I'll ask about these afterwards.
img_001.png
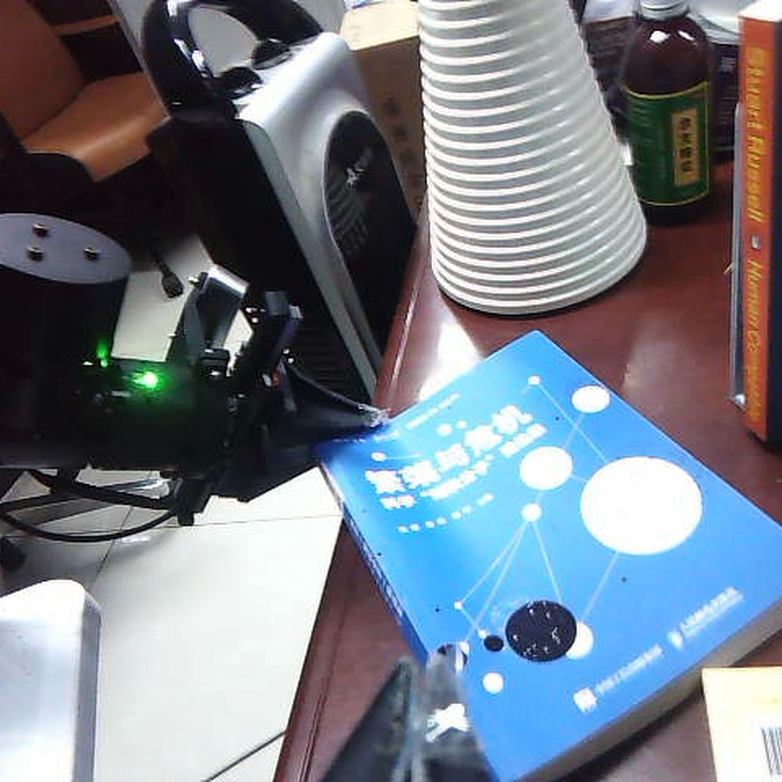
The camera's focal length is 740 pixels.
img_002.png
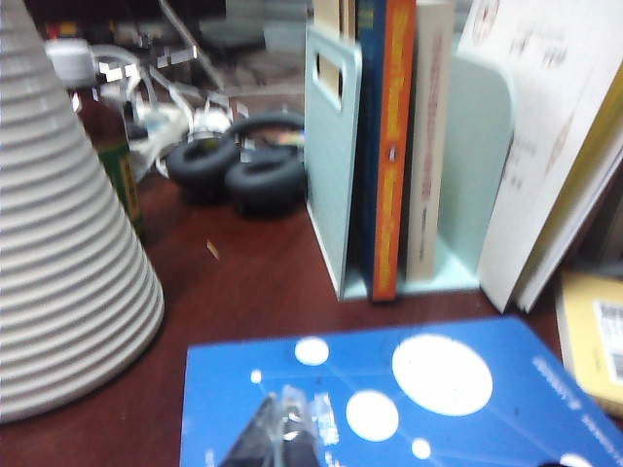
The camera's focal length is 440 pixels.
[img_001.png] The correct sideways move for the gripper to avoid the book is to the left.
